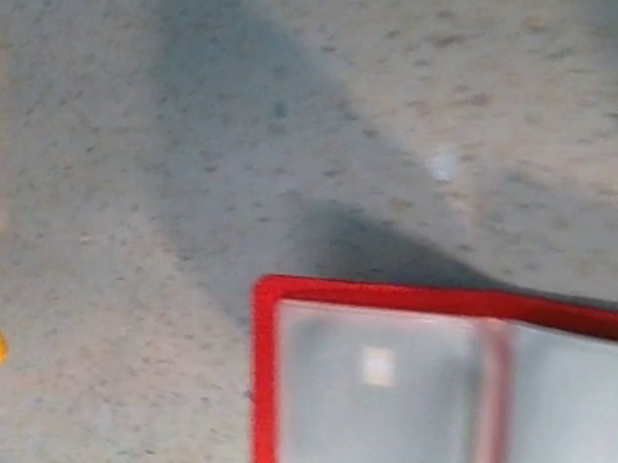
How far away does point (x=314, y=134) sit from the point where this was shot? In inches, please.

roughly 8.7in

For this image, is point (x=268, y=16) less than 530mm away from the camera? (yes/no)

yes

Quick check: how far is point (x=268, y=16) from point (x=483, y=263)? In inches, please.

roughly 4.3in

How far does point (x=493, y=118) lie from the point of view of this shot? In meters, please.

roughly 0.181m

